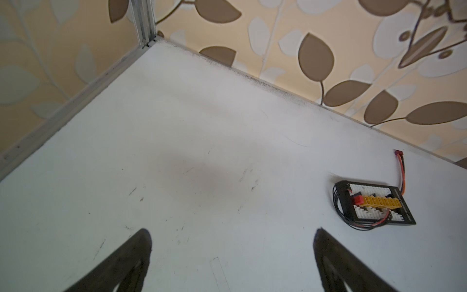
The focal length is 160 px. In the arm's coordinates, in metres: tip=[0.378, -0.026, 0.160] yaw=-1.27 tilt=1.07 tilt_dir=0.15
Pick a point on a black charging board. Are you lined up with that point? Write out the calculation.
Black charging board: pixel (376, 202)
Where the gripper would land, going straight down: (201, 253)
Offset right in the image ≈ 0.303 m
Offset up in the image ≈ 0.072 m
Image right, in the arm's axes = (cos(yaw), sin(yaw)) = (cos(-1.27), sin(-1.27)) = (0.296, -0.955)
Image up, in the arm's axes = (-sin(yaw), cos(yaw)) = (0.955, 0.296)
Move = offset right × image right + offset up × image up = 0.303 × (0.296, -0.955) + 0.072 × (0.955, 0.296) = (0.158, -0.268) m
Goal = tip + move = (0.378, -0.026) + (0.158, -0.268) = (0.536, -0.294) m
Distance to move = √(0.158² + (-0.268)²) = 0.311 m
Lined up (within 0.02 m)? 0.311 ≥ 0.02, so no
